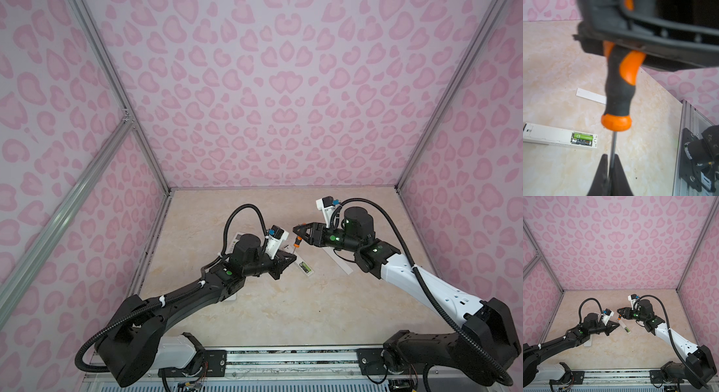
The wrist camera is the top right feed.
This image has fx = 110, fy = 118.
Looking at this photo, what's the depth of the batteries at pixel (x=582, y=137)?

23.7 cm or so.

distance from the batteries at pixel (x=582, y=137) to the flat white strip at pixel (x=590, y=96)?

My estimate is 13.4 cm.

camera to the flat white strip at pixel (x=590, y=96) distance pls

It's 33.7 cm away.

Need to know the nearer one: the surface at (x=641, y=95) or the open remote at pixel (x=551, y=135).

It's the open remote at pixel (x=551, y=135).

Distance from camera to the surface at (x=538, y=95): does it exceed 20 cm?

yep

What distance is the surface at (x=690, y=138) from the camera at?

Depth: 45.8 cm.

